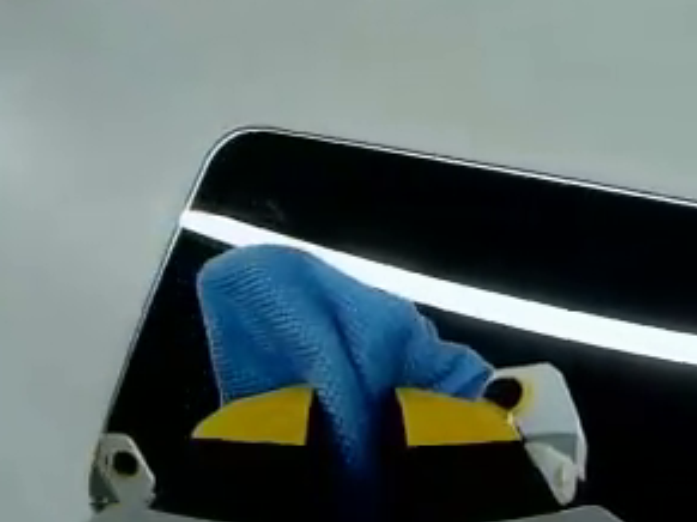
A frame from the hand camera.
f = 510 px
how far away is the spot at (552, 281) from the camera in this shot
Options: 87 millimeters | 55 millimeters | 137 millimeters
137 millimeters
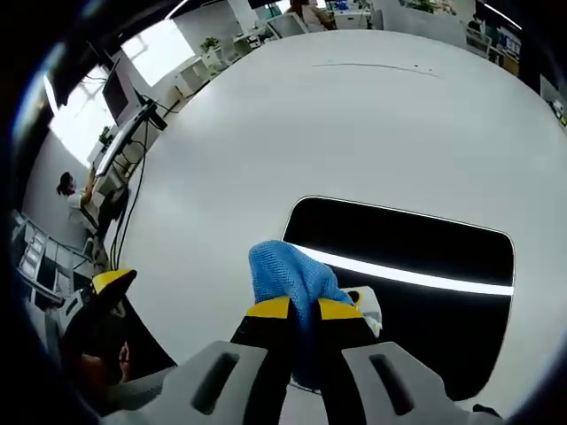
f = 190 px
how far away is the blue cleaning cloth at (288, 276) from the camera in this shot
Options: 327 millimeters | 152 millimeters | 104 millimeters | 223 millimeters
104 millimeters
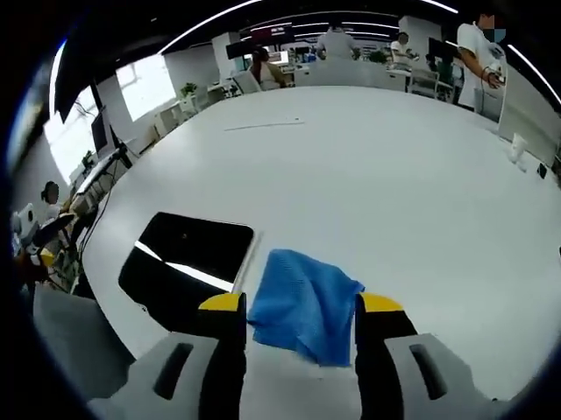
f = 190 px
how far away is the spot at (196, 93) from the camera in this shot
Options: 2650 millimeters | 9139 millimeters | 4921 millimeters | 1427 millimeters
2650 millimeters
